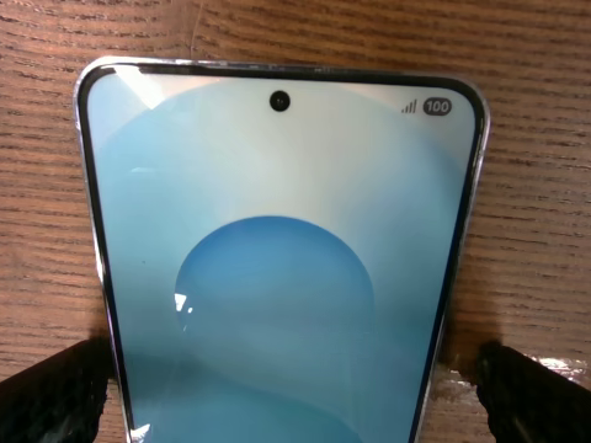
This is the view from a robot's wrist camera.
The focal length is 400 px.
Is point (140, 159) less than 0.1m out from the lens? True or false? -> True.
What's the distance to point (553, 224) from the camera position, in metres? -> Roughly 0.083m.
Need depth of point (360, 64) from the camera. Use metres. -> Approximately 0.072m.
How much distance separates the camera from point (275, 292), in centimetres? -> Its depth is about 8.5cm.
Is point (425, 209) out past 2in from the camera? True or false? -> True.
